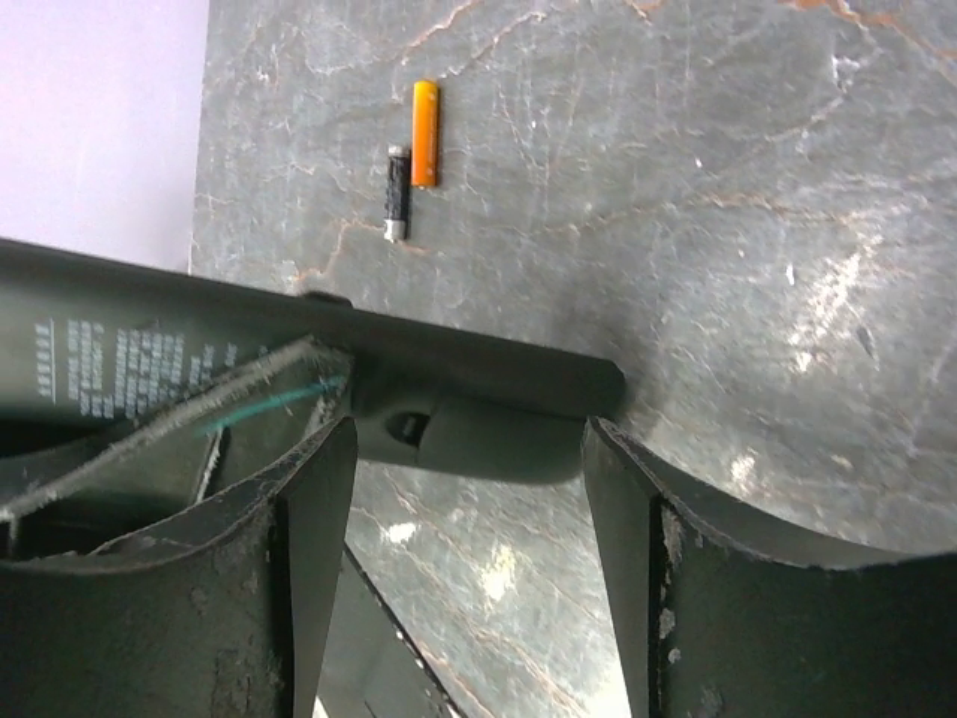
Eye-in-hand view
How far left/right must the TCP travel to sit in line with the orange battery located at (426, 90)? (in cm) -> left 1.6
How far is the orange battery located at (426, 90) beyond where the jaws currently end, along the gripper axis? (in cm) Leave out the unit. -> 16.1
